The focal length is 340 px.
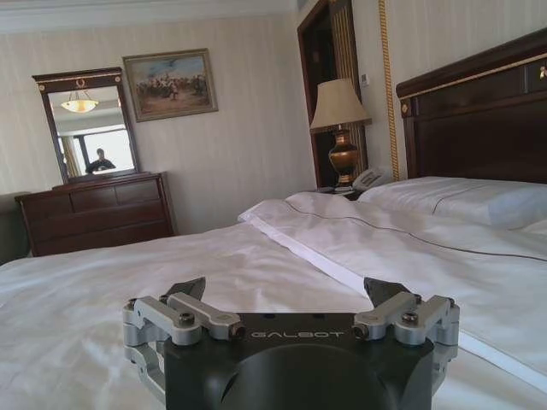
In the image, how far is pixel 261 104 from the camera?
347.0 centimetres

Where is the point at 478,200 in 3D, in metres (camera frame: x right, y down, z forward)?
(0.690, -0.023, 1.099)

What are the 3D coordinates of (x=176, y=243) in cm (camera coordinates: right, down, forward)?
(-38.8, 15.3, 139.9)

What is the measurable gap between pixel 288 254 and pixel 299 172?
269.1 centimetres

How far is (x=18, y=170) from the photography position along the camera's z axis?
3.080 metres

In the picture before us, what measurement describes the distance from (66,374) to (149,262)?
585 millimetres

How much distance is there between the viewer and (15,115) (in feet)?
9.902

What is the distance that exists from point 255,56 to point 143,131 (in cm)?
135.7

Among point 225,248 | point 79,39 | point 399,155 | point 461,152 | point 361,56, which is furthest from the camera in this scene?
point 79,39

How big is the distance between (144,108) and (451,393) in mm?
3400

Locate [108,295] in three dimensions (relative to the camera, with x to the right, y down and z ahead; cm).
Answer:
(-43.0, 23.7, 88.8)

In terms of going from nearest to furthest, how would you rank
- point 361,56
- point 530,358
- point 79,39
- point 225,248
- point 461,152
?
point 530,358 → point 225,248 → point 461,152 → point 361,56 → point 79,39

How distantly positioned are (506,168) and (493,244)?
94.9 cm

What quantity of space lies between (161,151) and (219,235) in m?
2.159

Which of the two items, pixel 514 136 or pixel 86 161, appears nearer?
pixel 514 136

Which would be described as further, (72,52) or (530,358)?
(72,52)

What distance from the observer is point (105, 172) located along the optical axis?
321.4 cm

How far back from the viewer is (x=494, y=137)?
137.0 cm

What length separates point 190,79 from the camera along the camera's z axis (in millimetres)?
3286

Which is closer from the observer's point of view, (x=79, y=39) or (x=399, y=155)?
(x=399, y=155)

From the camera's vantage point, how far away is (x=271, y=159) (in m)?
3.569

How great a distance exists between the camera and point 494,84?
1.318 metres

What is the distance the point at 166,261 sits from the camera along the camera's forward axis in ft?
3.682
